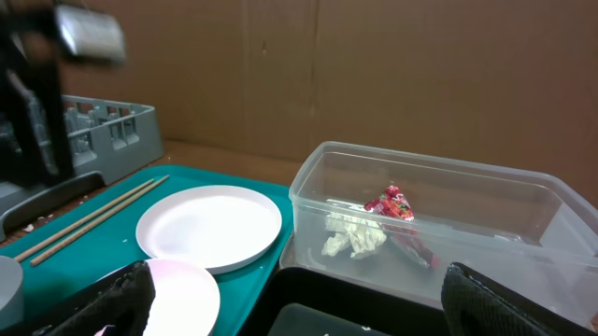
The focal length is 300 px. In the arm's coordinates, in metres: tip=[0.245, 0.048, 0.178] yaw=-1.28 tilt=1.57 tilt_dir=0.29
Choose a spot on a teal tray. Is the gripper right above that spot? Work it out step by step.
Teal tray: pixel (105, 250)
Spot straight below the gripper: below the image
Offset right in the image ≈ -0.224 m
Offset up in the image ≈ 0.218 m
Image right, in the arm's axes = (cos(yaw), sin(yaw)) = (cos(-1.28), sin(-1.28)) = (0.287, -0.958)
Image up, in the arm's axes = (-sin(yaw), cos(yaw)) = (0.958, 0.287)
Move = offset right × image right + offset up × image up = -0.224 × (0.287, -0.958) + 0.218 × (0.958, 0.287) = (0.145, 0.277) m
New position = tip + move = (0.245, 0.048) + (0.145, 0.277) = (0.390, 0.325) m
Length of the move = √(0.145² + 0.277²) = 0.313 m
Lined up (within 0.02 m)? 0.313 ≥ 0.02, so no
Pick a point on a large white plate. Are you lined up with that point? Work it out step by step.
Large white plate: pixel (210, 227)
Spot straight below the gripper: below the image
Offset right in the image ≈ -0.108 m
Offset up in the image ≈ 0.273 m
Image right, in the arm's axes = (cos(yaw), sin(yaw)) = (cos(-1.28), sin(-1.28)) = (0.287, -0.958)
Image up, in the arm's axes = (-sin(yaw), cos(yaw)) = (0.958, 0.287)
Move = offset right × image right + offset up × image up = -0.108 × (0.287, -0.958) + 0.273 × (0.958, 0.287) = (0.231, 0.182) m
New position = tip + move = (0.245, 0.048) + (0.231, 0.182) = (0.476, 0.230) m
Length of the move = √(0.231² + 0.182²) = 0.294 m
Lined up (within 0.02 m)? 0.294 ≥ 0.02, so no
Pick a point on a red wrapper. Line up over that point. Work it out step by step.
Red wrapper: pixel (389, 205)
Spot straight below the gripper: below the image
Offset right in the image ≈ 0.138 m
Offset up in the image ≈ 0.293 m
Image right, in the arm's axes = (cos(yaw), sin(yaw)) = (cos(-1.28), sin(-1.28)) = (0.287, -0.958)
Image up, in the arm's axes = (-sin(yaw), cos(yaw)) = (0.958, 0.287)
Move = offset right × image right + offset up × image up = 0.138 × (0.287, -0.958) + 0.293 × (0.958, 0.287) = (0.320, -0.048) m
New position = tip + move = (0.245, 0.048) + (0.320, -0.048) = (0.565, 0.000) m
Length of the move = √(0.320² + (-0.048)²) = 0.324 m
Lined up to begin with (within 0.02 m)? 0.324 ≥ 0.02, so no
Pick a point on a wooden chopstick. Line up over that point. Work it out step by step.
Wooden chopstick: pixel (108, 214)
Spot straight below the gripper: below the image
Offset right in the image ≈ -0.257 m
Offset up in the image ≈ 0.287 m
Image right, in the arm's axes = (cos(yaw), sin(yaw)) = (cos(-1.28), sin(-1.28)) = (0.287, -0.958)
Image up, in the arm's axes = (-sin(yaw), cos(yaw)) = (0.958, 0.287)
Move = offset right × image right + offset up × image up = -0.257 × (0.287, -0.958) + 0.287 × (0.958, 0.287) = (0.201, 0.329) m
New position = tip + move = (0.245, 0.048) + (0.201, 0.329) = (0.446, 0.377) m
Length of the move = √(0.201² + 0.329²) = 0.386 m
Lined up to begin with (within 0.02 m)? 0.386 ≥ 0.02, so no
